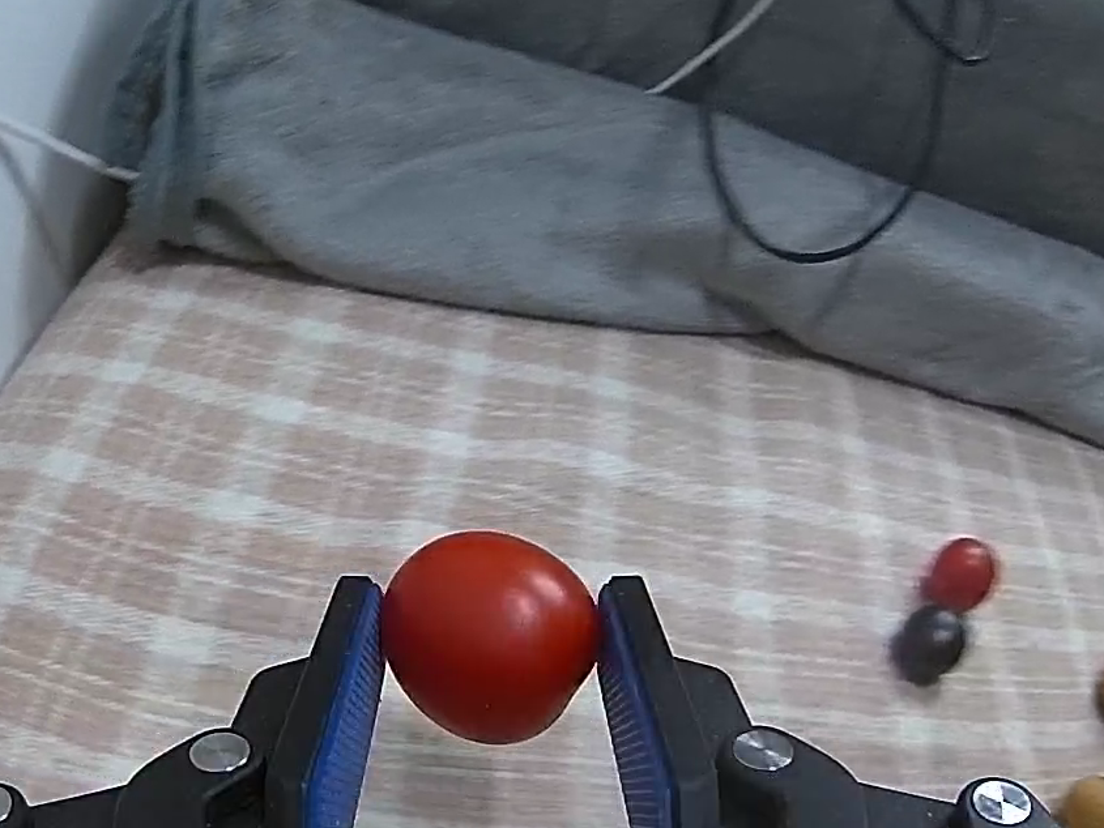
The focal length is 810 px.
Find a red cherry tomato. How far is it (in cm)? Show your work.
Position in the image: (489, 630)
Endpoints: (396, 572), (573, 692)
Apparent size = sqrt((573 - 396)^2 + (692 - 572)^2) = 214 px
Real size: about 3.1 cm
Depth = focal length * real size / apparent size = 810 * 3.1 / 214 = 11.7 cm
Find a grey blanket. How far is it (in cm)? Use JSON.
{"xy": [344, 140], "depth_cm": 26.4}
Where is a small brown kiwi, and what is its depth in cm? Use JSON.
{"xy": [1098, 806], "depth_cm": 16.4}
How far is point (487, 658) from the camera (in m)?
0.106
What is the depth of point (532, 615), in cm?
11.0
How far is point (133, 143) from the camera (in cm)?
23.7
